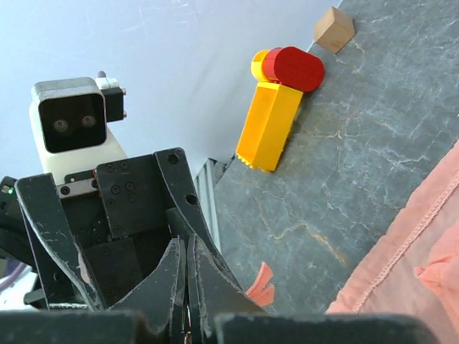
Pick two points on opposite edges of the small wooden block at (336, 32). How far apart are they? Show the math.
Physical size ≈ 3.9 cm
Endpoints: (320, 18), (347, 42)
Size in pixels = sqrt((347 - 320)^2 + (42 - 18)^2) = 36 px
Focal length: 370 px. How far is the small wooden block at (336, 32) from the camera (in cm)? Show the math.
Depth = focal length * physical size / size in pixels = 370 * 3.9 / 36 = 40.1 cm
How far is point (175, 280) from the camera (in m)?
0.100
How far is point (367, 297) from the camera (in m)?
0.260
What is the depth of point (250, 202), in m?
0.475
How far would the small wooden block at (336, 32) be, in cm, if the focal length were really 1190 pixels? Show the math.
Depth = focal length * physical size / size in pixels = 1190 * 3.9 / 36 = 128.9 cm
